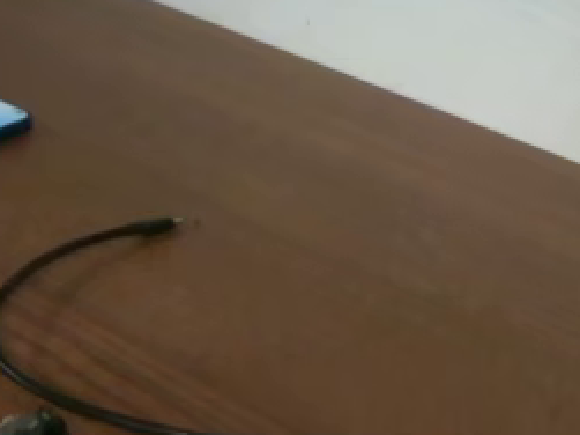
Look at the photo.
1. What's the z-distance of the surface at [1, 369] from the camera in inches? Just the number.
13.4
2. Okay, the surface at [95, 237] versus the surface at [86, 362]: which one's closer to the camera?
surface at [86, 362]
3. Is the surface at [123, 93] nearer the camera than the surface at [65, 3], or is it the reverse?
surface at [123, 93]
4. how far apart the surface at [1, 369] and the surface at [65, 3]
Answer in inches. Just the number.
18.3
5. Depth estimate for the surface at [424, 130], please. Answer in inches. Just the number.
24.1
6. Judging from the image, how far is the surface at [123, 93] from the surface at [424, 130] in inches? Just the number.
9.2
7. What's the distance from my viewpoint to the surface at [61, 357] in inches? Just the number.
13.8
